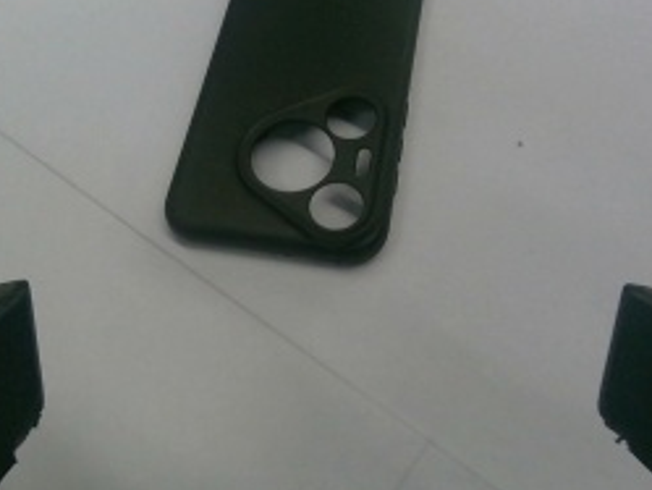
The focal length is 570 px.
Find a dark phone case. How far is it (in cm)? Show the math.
Location: (318, 30)
Edge pixels: (205, 81), (404, 114)
Apparent size = √((404 - 205)² + (114 - 81)²) = 202 px
Actual size ≈ 7.6 cm
Depth = focal length · actual size / apparent size = 570 · 7.6 / 202 = 21.4 cm
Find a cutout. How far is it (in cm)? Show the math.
Location: (339, 200)
Edge pixels: (310, 207), (362, 207)
Apparent size = 362 - 310 = 52 px
Actual size ≈ 1.8 cm
Depth = focal length · actual size / apparent size = 570 · 1.8 / 52 = 19.7 cm
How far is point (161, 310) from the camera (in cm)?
19.6
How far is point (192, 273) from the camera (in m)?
0.199
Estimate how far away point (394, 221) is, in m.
0.197
